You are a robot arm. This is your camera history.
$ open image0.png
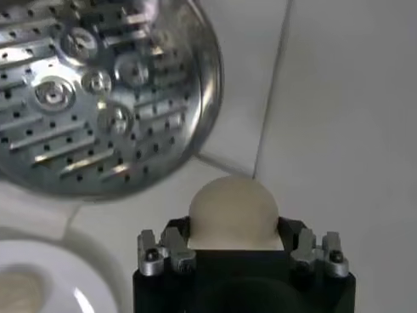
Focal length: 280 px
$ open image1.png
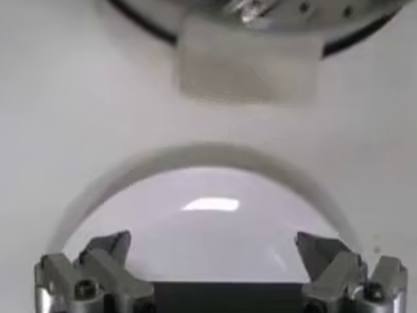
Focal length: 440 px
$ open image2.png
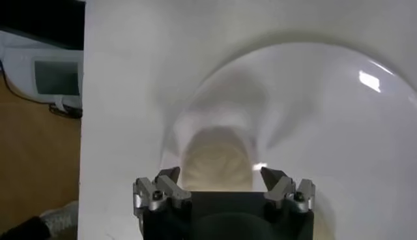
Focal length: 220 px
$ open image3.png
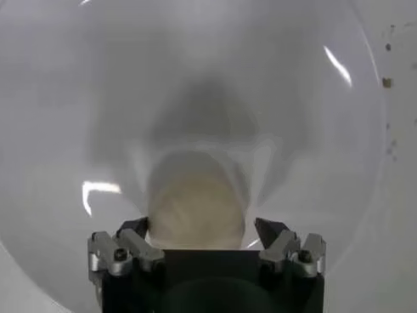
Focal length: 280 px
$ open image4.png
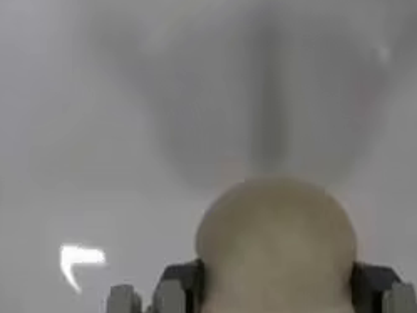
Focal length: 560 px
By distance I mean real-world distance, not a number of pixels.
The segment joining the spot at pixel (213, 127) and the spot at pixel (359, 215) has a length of 9.9 centimetres.
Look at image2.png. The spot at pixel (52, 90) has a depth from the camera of 83.3 centimetres.
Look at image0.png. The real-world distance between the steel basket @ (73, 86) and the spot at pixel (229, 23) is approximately 43.6 centimetres.
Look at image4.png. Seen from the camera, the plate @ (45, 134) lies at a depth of 30.8 centimetres.
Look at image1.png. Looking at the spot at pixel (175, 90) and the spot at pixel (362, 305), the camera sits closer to the spot at pixel (362, 305).
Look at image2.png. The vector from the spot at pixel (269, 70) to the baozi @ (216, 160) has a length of 12.0 centimetres.
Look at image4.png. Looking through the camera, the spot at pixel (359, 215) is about 32.0 centimetres away.
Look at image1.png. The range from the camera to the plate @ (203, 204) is 42.8 centimetres.
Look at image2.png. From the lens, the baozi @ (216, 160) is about 25.7 centimetres away.
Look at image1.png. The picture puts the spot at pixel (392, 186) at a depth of 47.5 centimetres.
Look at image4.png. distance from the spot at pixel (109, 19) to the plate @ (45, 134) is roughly 7.1 centimetres
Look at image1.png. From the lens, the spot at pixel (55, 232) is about 42.6 centimetres away.
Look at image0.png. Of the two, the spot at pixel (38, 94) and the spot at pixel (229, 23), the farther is the spot at pixel (229, 23).
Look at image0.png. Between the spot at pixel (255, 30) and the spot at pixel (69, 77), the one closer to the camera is the spot at pixel (69, 77).
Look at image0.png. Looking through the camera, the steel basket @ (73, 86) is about 35.0 centimetres away.
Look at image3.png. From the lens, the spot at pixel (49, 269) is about 21.0 centimetres away.
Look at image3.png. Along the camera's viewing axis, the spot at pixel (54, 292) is 21.0 centimetres out.
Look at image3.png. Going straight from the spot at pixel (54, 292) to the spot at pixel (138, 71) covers 18.4 centimetres.
